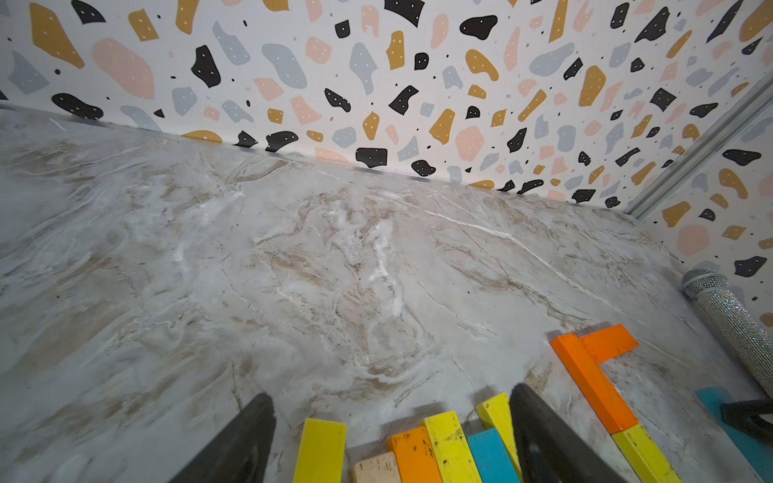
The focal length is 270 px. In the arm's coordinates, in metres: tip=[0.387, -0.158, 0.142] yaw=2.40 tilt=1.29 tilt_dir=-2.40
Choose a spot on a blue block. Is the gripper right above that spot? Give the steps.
Blue block: at (487, 446)
Where the gripper would land: (332, 472)
Error right in the image ≈ 0.117 m
Error up in the image ≈ 0.019 m
Image right, in the arm's axes = (cos(yaw), sin(yaw)) = (cos(2.40), sin(2.40)) = (-0.737, 0.675)
Image up, in the arm's axes = (-sin(yaw), cos(yaw)) = (-0.675, -0.737)
Move = error right × image right + error up × image up = 0.117 × (-0.737, 0.675) + 0.019 × (-0.675, -0.737) = (-0.099, 0.065) m
Goal = tip + move = (0.387, -0.158) + (-0.099, 0.065) = (0.288, -0.093) m
Length of the move = √((-0.099)² + 0.065²) = 0.118 m
Lined up (within 0.02 m)? 0.118 ≥ 0.02, so no
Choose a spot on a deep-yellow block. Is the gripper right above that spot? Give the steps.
Deep-yellow block: at (323, 438)
Where the gripper would land: (332, 472)
Error right in the image ≈ -0.008 m
Error up in the image ≈ 0.017 m
Image right, in the arm's axes = (cos(yaw), sin(yaw)) = (cos(2.40), sin(2.40)) = (-0.737, 0.675)
Image up, in the arm's axes = (-sin(yaw), cos(yaw)) = (-0.675, -0.737)
Move = error right × image right + error up × image up = -0.008 × (-0.737, 0.675) + 0.017 × (-0.675, -0.737) = (-0.006, -0.018) m
Goal = tip + move = (0.387, -0.158) + (-0.006, -0.018) = (0.381, -0.176) m
Length of the move = √((-0.006)² + (-0.018)²) = 0.019 m
Lined up (within 0.02 m)? 0.019 < 0.02, so yes
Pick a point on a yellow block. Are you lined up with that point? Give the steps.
Yellow block: at (642, 453)
Where the gripper would land: (332, 472)
Error right in the image ≈ 0.276 m
Error up in the image ≈ 0.022 m
Image right, in the arm's axes = (cos(yaw), sin(yaw)) = (cos(2.40), sin(2.40)) = (-0.737, 0.675)
Image up, in the arm's axes = (-sin(yaw), cos(yaw)) = (-0.675, -0.737)
Move = error right × image right + error up × image up = 0.276 × (-0.737, 0.675) + 0.022 × (-0.675, -0.737) = (-0.218, 0.170) m
Goal = tip + move = (0.387, -0.158) + (-0.218, 0.170) = (0.169, 0.012) m
Length of the move = √((-0.218)² + 0.170²) = 0.276 m
Lined up (within 0.02 m)? 0.276 ≥ 0.02, so no
